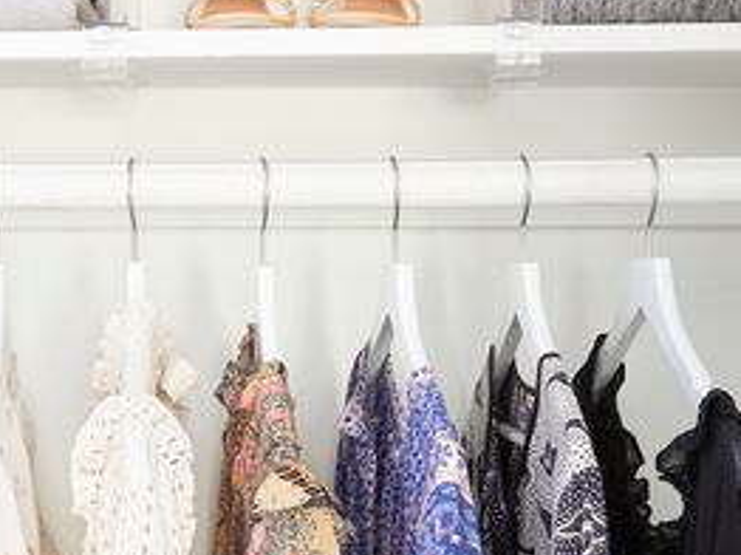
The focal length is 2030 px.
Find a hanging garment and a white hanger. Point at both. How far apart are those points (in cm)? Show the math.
Hanging garment: at (230, 539), depth ~ 167.3 cm
White hanger: at (657, 312), depth ~ 160.0 cm
Gap across the image ~ 38.8 cm
Depth gap = 167.3 - 160.0 = 7.3 cm
Total distance = sqrt(gap across the image**2 + depth gap**2) = sqrt(38.8**2 + 7.3**2) = 39.5 cm
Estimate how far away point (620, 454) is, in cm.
161.9
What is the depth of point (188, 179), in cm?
163.8
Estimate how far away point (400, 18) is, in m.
1.672
